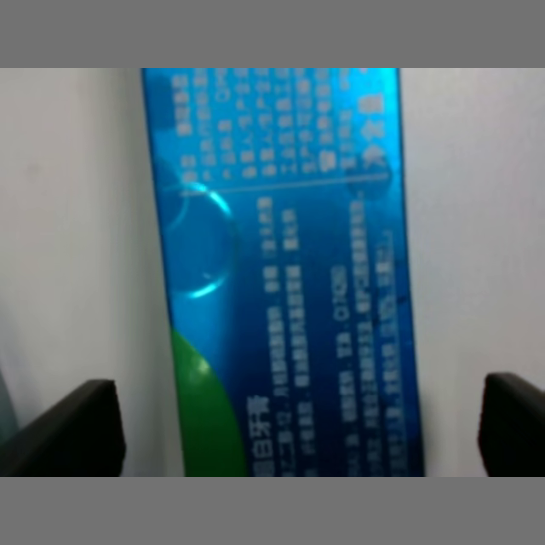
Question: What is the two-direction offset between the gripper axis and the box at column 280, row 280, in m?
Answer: 0.003 to the left, 0.042 up

